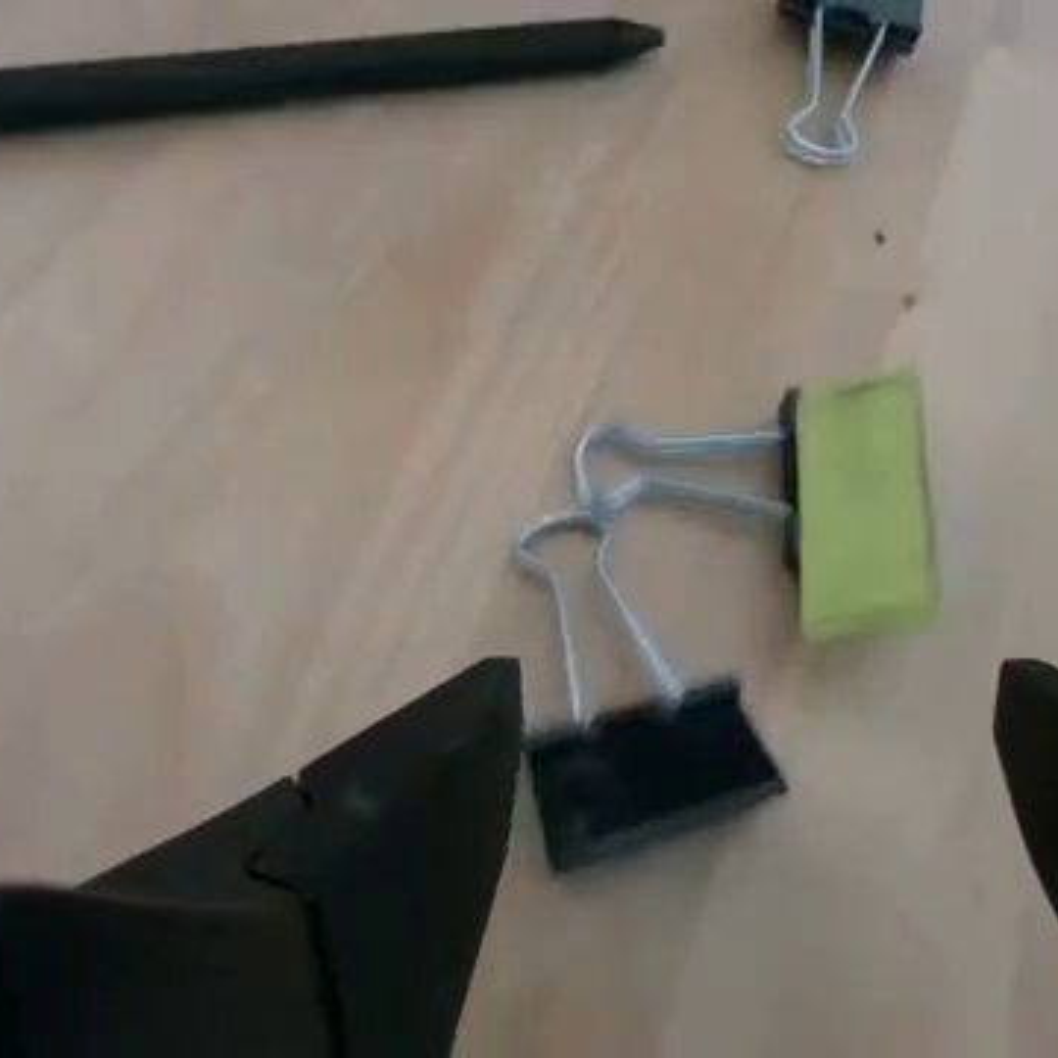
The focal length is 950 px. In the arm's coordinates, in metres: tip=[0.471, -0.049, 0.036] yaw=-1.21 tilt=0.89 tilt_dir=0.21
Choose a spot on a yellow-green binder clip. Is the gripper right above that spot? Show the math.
Yellow-green binder clip: at (865, 501)
Where the gripper would land: (710, 759)
Error right in the image ≈ 0.023 m
Error up in the image ≈ 0.038 m
Image right, in the arm's axes = (cos(yaw), sin(yaw)) = (cos(-1.21), sin(-1.21)) = (0.353, -0.936)
Image up, in the arm's axes = (-sin(yaw), cos(yaw)) = (0.936, 0.353)
Move = error right × image right + error up × image up = 0.023 × (0.353, -0.936) + 0.038 × (0.936, 0.353) = (0.044, -0.008) m
Goal = tip + move = (0.471, -0.049) + (0.044, -0.008) = (0.515, -0.057) m
Distance to move = √(0.044² + (-0.008)²) = 0.045 m
Lined up (within 0.02 m)? 0.045 ≥ 0.02, so no
